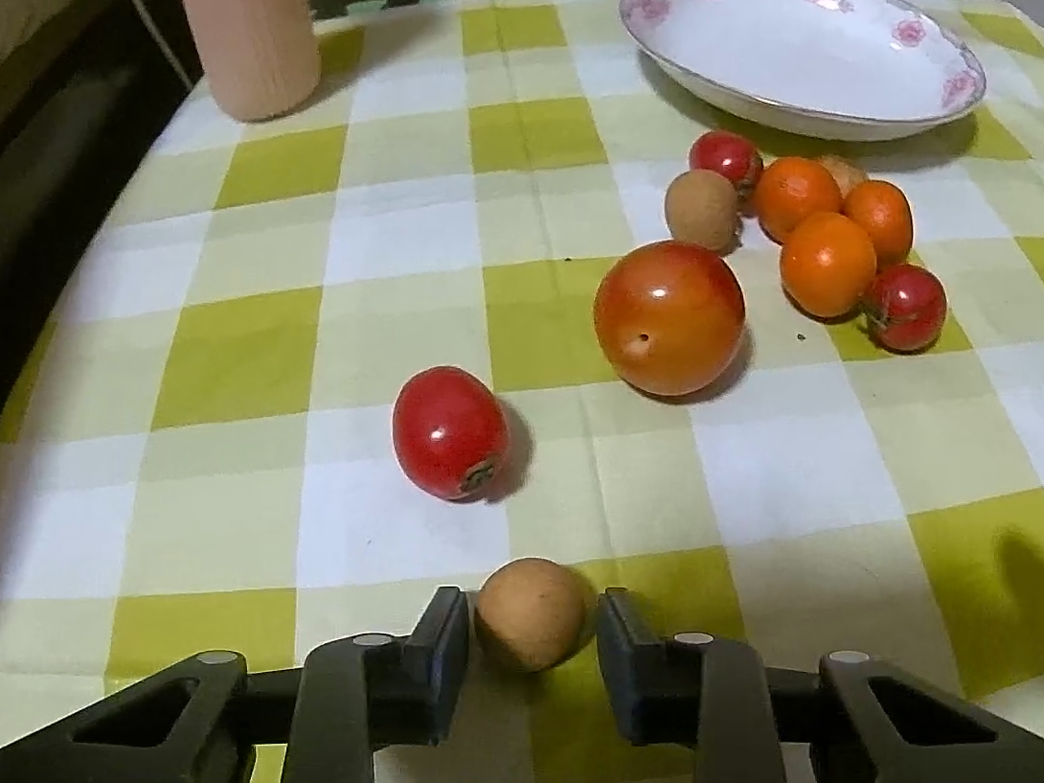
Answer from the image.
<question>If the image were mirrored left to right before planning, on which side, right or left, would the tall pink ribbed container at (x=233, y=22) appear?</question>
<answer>right</answer>
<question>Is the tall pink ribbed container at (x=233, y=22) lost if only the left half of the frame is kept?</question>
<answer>no</answer>
